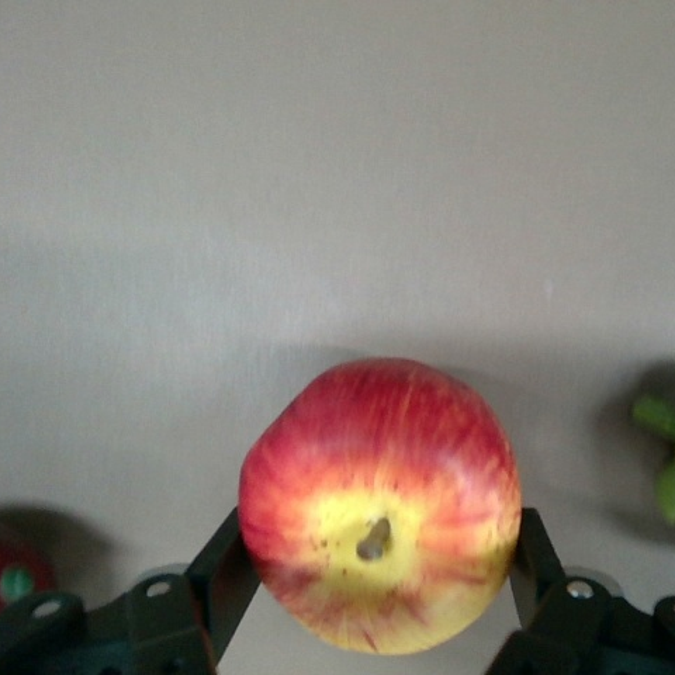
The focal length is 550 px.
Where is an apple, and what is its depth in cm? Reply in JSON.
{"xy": [378, 506], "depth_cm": 11.7}
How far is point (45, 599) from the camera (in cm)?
10.6
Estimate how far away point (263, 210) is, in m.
0.19
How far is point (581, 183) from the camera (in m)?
0.19
